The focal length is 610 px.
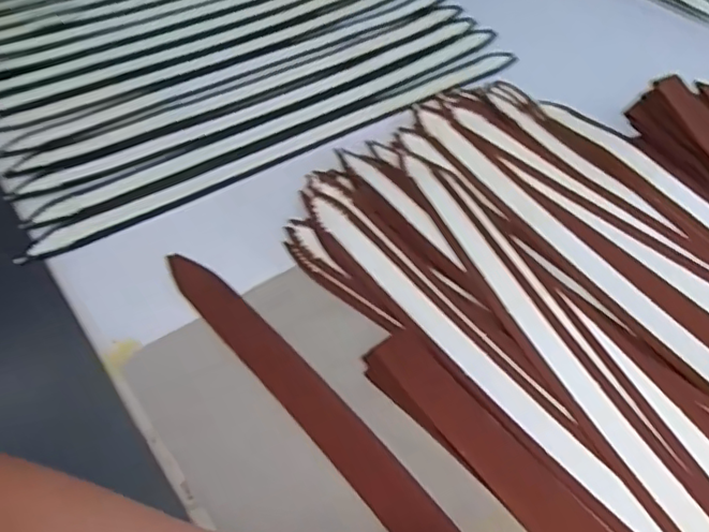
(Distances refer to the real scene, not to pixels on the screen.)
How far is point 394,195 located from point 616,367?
230 millimetres

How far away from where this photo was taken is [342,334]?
0.49m

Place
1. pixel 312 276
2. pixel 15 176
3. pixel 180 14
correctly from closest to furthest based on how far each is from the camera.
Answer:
pixel 312 276, pixel 15 176, pixel 180 14

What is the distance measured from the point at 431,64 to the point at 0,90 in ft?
1.55

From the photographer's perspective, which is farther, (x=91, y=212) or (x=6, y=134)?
(x=6, y=134)

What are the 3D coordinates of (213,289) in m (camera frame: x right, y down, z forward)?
(-0.118, 0.019, 0.526)

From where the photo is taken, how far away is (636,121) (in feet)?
1.90

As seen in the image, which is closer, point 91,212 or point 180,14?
point 91,212

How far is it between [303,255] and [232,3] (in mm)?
470

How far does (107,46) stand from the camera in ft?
2.43

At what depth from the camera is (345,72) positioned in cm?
73.6

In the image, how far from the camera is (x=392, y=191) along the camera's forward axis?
540 mm

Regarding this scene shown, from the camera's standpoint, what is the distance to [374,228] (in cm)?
53.0

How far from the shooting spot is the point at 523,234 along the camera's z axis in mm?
542

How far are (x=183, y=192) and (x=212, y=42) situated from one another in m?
0.28

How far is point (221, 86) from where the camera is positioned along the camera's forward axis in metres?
0.72

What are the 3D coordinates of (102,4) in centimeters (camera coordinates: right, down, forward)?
(-30.7, -31.9, 77.3)

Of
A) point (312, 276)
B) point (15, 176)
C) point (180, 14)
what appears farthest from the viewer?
point (180, 14)

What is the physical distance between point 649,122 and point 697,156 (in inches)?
2.14

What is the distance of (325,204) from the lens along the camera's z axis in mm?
545

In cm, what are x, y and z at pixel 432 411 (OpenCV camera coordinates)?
(5.6, 10.3, 43.5)

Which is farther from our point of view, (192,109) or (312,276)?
(192,109)

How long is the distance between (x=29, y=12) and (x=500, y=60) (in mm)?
562
